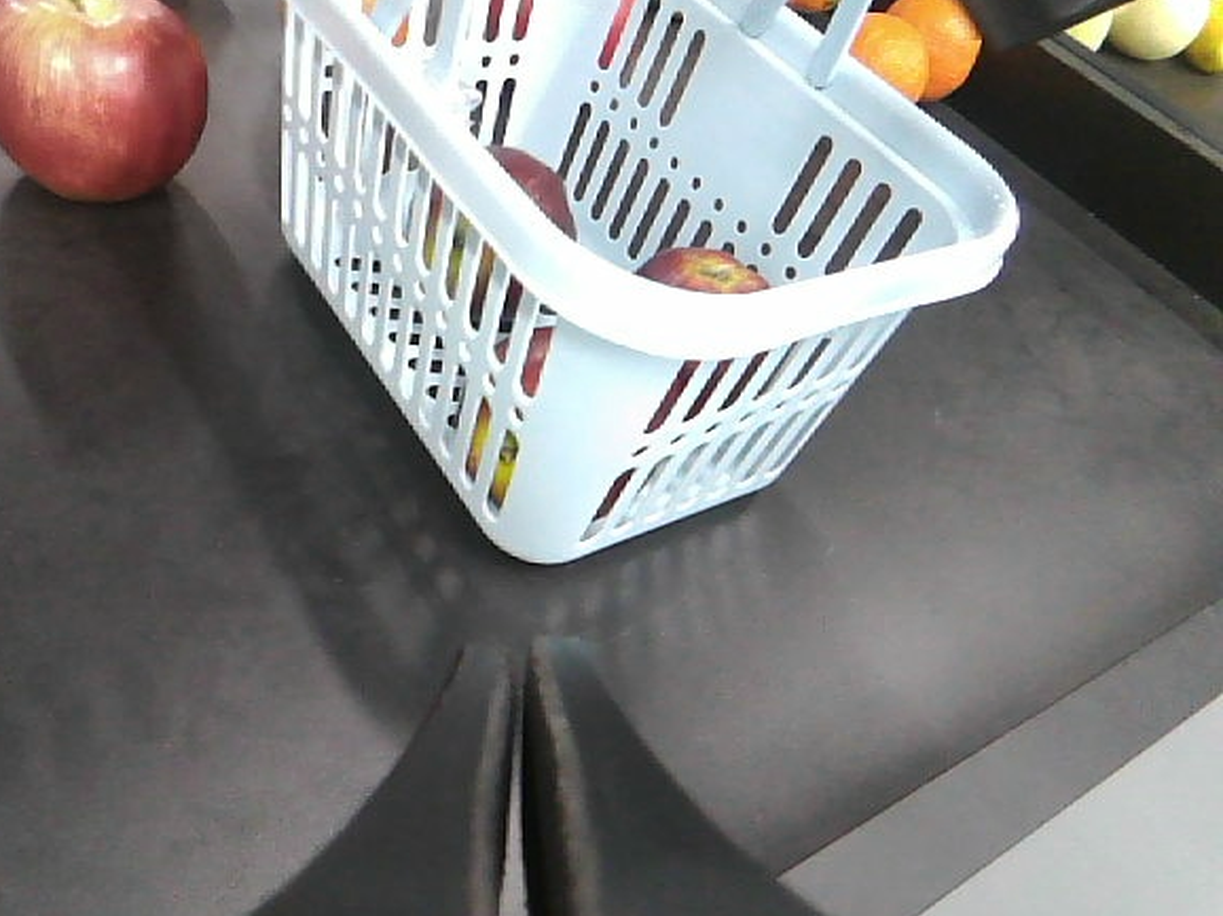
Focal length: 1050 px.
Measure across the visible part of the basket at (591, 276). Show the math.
Actual span ≈ 26.3 cm
Edges: (312, 276), (993, 276)
Span in the image = 993 - 312 = 681 px
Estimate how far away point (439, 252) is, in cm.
34.6
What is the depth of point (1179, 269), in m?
0.692
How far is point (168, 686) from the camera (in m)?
0.329
